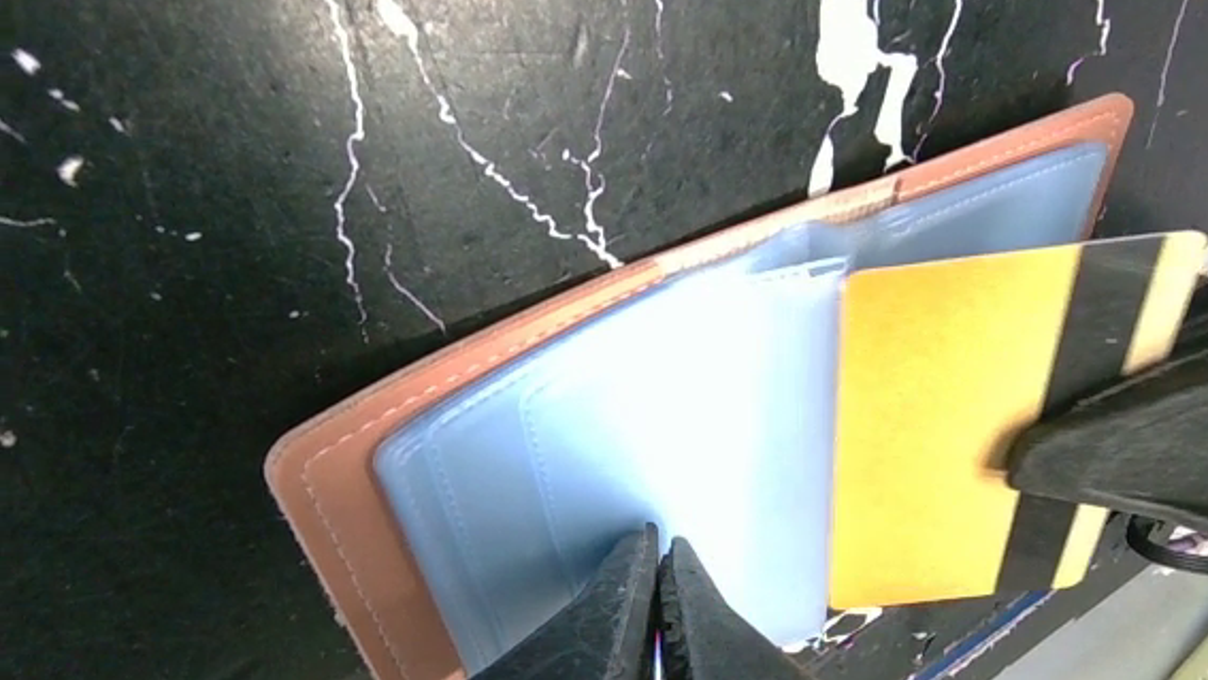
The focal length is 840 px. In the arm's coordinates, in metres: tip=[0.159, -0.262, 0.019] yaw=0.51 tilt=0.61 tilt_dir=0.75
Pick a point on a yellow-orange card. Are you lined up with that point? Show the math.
Yellow-orange card: at (961, 350)
Spot straight below the gripper: (634, 526)
Error right in the picture ≈ 0.049 m
Error up in the picture ≈ 0.034 m
Picture right, in the arm's axes = (cos(yaw), sin(yaw)) = (cos(0.51), sin(0.51)) = (0.873, 0.488)
Picture up, in the arm's axes = (-sin(yaw), cos(yaw)) = (-0.488, 0.873)
Move = error right * picture right + error up * picture up = 0.049 * (0.873, 0.488) + 0.034 * (-0.488, 0.873) = (0.026, 0.054) m
Goal = tip + move = (0.159, -0.262) + (0.026, 0.054) = (0.185, -0.208) m
Distance to move = sqrt(0.026^2 + 0.054^2) = 0.060 m
Lined up (within 0.02 m)? 0.060 >= 0.02, so no
